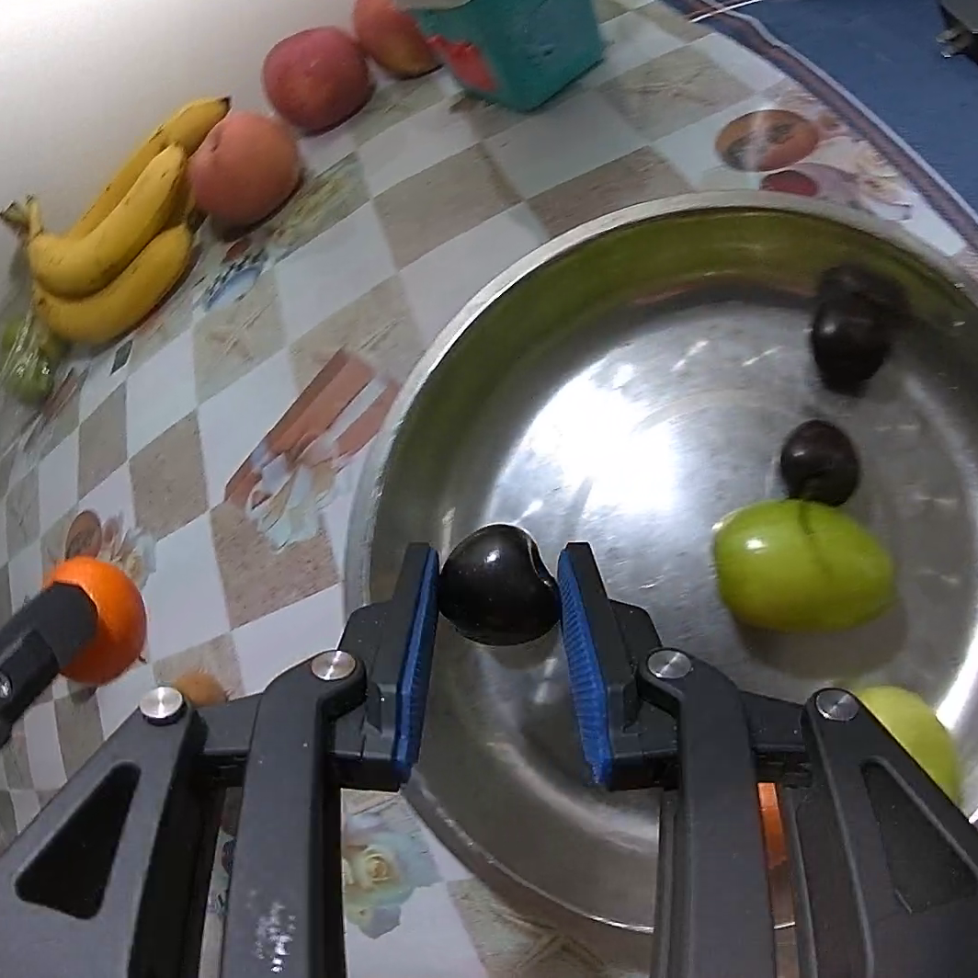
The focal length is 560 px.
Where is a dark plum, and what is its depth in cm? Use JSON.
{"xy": [497, 597], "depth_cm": 11.4}
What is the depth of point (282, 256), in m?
0.295
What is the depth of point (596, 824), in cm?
13.7
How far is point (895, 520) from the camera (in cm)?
14.3
